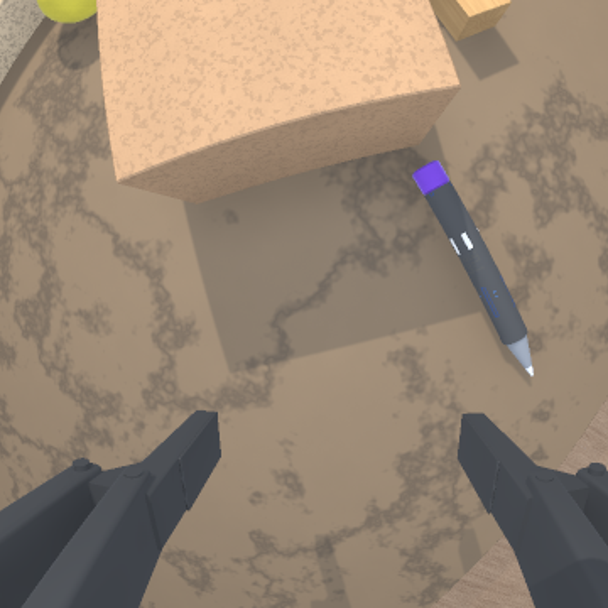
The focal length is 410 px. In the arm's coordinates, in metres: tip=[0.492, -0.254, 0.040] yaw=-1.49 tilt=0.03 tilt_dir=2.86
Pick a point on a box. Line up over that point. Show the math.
Box: pixel (264, 86)
Spot straight below the gripper: (342, 352)
Error right in the picture ~ -0.028 m
Error up in the picture ~ 0.121 m
Picture right, in the arm's axes = (cos(yaw), sin(yaw)) = (cos(-1.49), sin(-1.49)) = (0.081, -0.997)
Picture up, in the arm's axes = (-sin(yaw), cos(yaw)) = (0.997, 0.081)
Move = error right * picture right + error up * picture up = -0.028 * (0.081, -0.997) + 0.121 * (0.997, 0.081) = (0.118, 0.038) m
New position = tip + move = (0.492, -0.254) + (0.118, 0.038) = (0.610, -0.216) m
Length of the move = sqrt(0.118**2 + 0.038**2) = 0.124 m
Lined up before the move (within 0.02 m)? 0.124 >= 0.02, so no
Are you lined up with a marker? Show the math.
Marker: pixel (475, 259)
Spot straight below the gripper: (342, 352)
Error right in the picture ~ 0.073 m
Error up in the picture ~ 0.057 m
Picture right, in the arm's axes = (cos(yaw), sin(yaw)) = (cos(-1.49), sin(-1.49)) = (0.081, -0.997)
Picture up, in the arm's axes = (-sin(yaw), cos(yaw)) = (0.997, 0.081)
Move = error right * picture right + error up * picture up = 0.073 * (0.081, -0.997) + 0.057 * (0.997, 0.081) = (0.063, -0.068) m
New position = tip + move = (0.492, -0.254) + (0.063, -0.068) = (0.555, -0.322) m
Length of the move = sqrt(0.063**2 + (-0.068)**2) = 0.093 m
Lined up (within 0.02 m)? 0.093 >= 0.02, so no
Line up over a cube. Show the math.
Cube: pixel (468, 16)
Spot straight below the gripper: (342, 352)
Error right in the picture ~ 0.069 m
Error up in the picture ~ 0.196 m
Picture right, in the arm's axes = (cos(yaw), sin(yaw)) = (cos(-1.49), sin(-1.49)) = (0.081, -0.997)
Picture up, in the arm's axes = (-sin(yaw), cos(yaw)) = (0.997, 0.081)
Move = error right * picture right + error up * picture up = 0.069 * (0.081, -0.997) + 0.196 * (0.997, 0.081) = (0.201, -0.053) m
New position = tip + move = (0.492, -0.254) + (0.201, -0.053) = (0.693, -0.307) m
Length of the move = sqrt(0.201**2 + (-0.053)**2) = 0.208 m
Lined up before the move (within 0.02 m)? 0.208 >= 0.02, so no
